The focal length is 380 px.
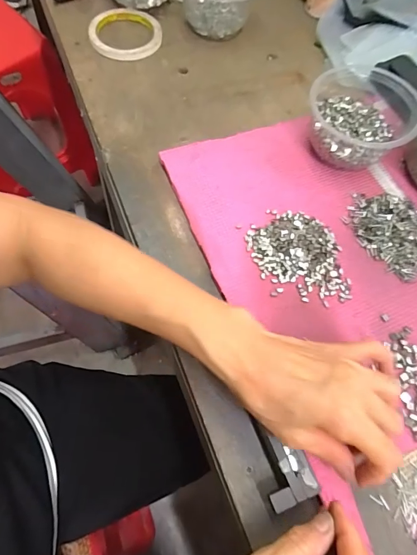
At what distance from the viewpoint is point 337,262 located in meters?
0.382

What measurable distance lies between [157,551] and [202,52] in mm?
981

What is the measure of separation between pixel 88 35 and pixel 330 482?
0.579 m

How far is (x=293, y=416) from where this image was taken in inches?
9.95

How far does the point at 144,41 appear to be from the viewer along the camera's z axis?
507 millimetres

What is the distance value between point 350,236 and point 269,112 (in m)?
0.202

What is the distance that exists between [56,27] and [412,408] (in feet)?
2.071

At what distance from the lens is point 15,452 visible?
1.120 feet

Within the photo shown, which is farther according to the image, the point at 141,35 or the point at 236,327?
the point at 141,35

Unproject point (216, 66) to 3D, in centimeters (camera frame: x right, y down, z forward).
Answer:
(0.9, -27.9, 49.8)

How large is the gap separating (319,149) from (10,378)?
18.03 inches

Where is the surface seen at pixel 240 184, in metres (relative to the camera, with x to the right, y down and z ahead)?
(0.034, -0.100, 0.409)

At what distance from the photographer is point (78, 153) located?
104.7cm

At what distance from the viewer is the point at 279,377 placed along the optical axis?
253 millimetres

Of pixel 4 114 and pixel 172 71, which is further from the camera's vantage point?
pixel 4 114

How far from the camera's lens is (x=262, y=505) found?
30.0 centimetres

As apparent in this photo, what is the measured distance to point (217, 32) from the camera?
522 mm

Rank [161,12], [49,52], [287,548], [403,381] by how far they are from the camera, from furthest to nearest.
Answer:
[49,52] > [161,12] > [403,381] > [287,548]

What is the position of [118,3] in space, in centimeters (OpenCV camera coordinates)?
(-12.8, -38.9, 52.5)

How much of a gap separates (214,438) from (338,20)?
59.4 cm

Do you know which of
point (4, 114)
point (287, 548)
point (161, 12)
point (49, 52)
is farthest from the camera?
point (49, 52)

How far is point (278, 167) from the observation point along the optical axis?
0.427m

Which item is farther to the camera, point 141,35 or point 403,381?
point 141,35
